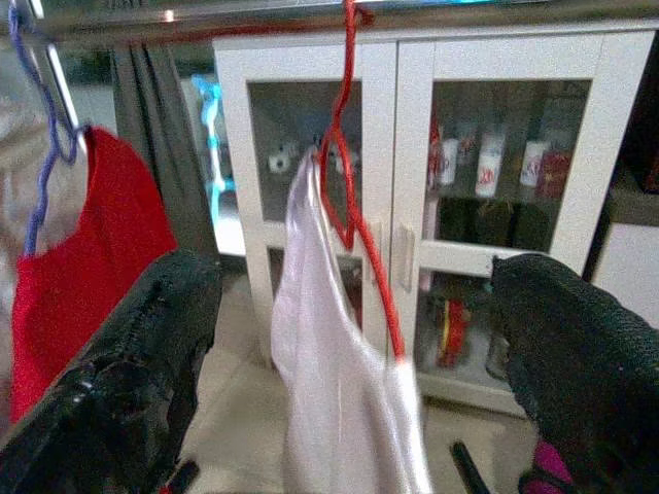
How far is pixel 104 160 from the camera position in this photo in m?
0.40

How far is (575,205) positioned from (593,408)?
799 mm

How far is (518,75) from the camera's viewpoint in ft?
2.23

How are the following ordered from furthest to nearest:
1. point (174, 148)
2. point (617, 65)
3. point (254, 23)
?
point (174, 148) → point (617, 65) → point (254, 23)

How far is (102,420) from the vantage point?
5.8 centimetres

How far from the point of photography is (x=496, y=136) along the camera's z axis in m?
0.78

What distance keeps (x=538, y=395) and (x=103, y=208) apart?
395 mm

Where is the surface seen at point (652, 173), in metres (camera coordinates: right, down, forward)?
(0.575, -0.120, 0.739)

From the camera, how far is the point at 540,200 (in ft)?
2.62

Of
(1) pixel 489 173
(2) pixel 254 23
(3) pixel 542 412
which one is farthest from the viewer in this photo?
(1) pixel 489 173

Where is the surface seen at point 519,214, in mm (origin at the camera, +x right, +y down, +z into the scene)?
(381, -53, 833)

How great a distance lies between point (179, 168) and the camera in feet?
4.13

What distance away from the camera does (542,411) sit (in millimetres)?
82

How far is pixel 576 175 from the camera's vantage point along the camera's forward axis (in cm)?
73.7

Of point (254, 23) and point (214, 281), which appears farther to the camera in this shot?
point (254, 23)

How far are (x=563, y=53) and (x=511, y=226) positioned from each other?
1.100 feet

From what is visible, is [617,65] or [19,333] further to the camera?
[617,65]

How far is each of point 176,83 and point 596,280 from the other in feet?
3.78

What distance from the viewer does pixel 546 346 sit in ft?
0.26

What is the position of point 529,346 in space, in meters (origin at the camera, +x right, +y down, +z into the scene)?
(0.041, 0.022, 0.085)

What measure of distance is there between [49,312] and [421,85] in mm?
667

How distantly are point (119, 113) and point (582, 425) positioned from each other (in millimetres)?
1352
